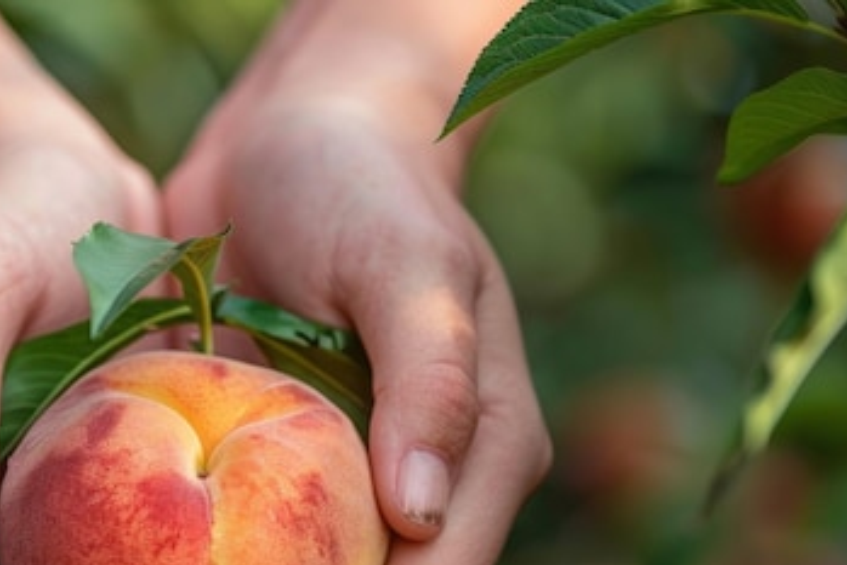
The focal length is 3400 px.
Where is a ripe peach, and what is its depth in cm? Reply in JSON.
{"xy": [190, 522], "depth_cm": 68.3}
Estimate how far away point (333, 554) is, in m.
0.699
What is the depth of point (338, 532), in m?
0.700
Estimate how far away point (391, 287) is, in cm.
75.8
